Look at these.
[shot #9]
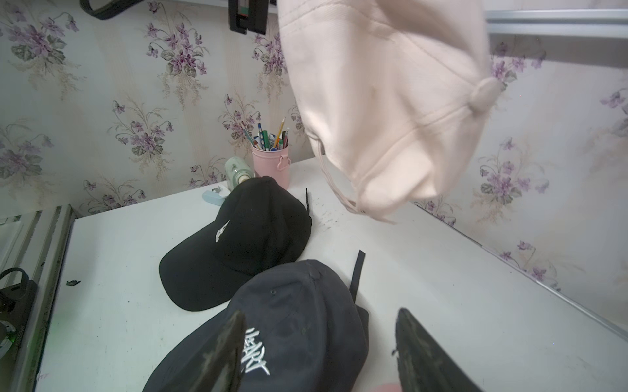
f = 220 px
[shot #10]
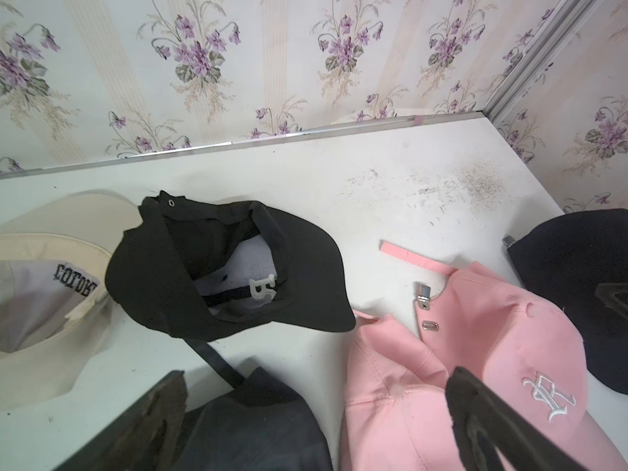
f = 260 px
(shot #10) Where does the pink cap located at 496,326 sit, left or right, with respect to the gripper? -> right
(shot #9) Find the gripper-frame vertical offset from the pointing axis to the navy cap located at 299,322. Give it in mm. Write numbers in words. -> down by one hundred sixty-one millimetres
